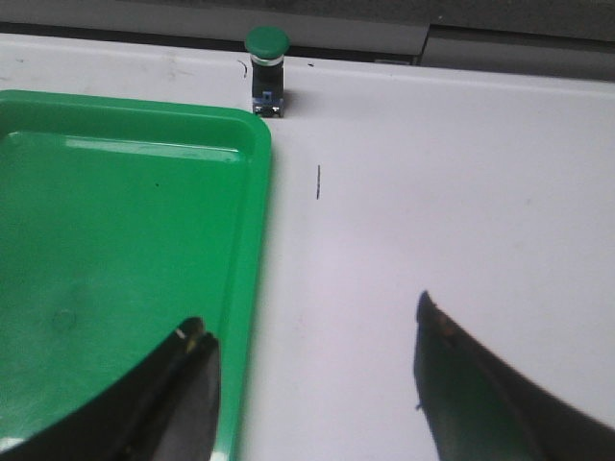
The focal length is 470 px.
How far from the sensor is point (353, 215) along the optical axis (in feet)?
1.317

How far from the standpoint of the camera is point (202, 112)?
0.411 meters

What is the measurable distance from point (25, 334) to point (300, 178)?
0.783ft

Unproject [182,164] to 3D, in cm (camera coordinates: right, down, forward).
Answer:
(-10.8, -4.8, 41.6)

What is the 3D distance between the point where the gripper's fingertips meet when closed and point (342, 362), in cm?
22.7

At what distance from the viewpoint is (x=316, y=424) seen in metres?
0.309

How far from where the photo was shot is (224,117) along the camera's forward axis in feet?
1.346

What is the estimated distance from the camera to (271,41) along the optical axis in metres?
0.404

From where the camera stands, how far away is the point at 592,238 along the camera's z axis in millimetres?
403

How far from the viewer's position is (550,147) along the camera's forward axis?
0.458 metres

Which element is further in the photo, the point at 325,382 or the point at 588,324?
the point at 588,324

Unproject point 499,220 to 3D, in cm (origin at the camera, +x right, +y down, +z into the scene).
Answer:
(16.7, 0.1, 40.7)

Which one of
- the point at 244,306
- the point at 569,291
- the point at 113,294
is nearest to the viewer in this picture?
the point at 244,306

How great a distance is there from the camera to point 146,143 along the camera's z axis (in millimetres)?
426

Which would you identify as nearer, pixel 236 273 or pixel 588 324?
pixel 236 273

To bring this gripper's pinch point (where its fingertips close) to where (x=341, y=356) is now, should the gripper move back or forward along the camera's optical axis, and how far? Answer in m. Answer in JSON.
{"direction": "forward", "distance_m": 0.217}

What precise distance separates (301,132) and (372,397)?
24.5 cm

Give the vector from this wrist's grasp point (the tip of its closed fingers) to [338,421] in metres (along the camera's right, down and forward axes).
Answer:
(0.019, 0.100, 0.194)

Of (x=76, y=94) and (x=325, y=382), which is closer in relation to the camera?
(x=325, y=382)

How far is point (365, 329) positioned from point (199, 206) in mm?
167

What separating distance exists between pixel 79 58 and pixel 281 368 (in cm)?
37.5

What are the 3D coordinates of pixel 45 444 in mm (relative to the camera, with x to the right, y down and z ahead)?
(-35, 31, 65)

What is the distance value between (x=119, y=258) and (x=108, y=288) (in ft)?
0.082

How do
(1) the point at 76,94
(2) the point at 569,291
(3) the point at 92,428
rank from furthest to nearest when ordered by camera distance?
(1) the point at 76,94
(2) the point at 569,291
(3) the point at 92,428

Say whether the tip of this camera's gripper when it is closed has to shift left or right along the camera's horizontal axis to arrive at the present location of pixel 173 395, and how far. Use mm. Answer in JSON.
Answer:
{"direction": "left", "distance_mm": 26}

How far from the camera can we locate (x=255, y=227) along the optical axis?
357 millimetres

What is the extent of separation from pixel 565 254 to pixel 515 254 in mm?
42
